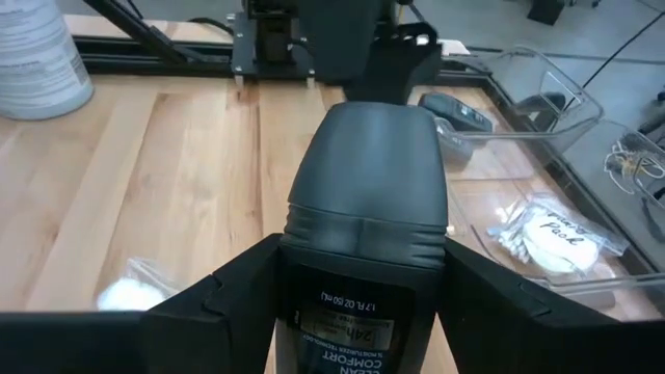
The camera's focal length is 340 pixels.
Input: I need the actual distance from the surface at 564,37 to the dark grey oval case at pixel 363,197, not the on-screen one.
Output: 428.6 cm
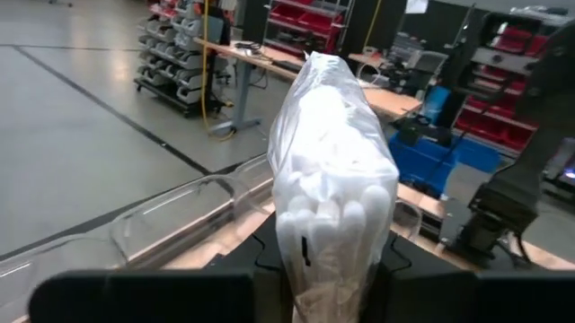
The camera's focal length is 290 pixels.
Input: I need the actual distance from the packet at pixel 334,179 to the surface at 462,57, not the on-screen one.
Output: 20.3 cm
